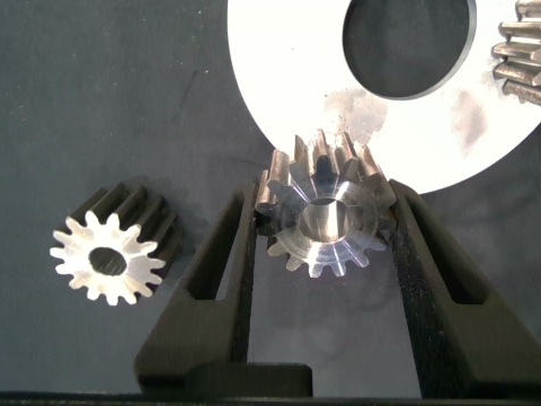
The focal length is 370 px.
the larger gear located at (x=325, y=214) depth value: 109 millimetres
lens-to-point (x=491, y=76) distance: 141 millimetres
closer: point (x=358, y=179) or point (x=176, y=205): point (x=358, y=179)
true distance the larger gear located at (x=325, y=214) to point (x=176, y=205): 98 millimetres
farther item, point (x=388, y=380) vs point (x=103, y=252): point (x=388, y=380)
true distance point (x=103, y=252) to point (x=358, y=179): 122 millimetres
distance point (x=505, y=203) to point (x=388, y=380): 137 millimetres
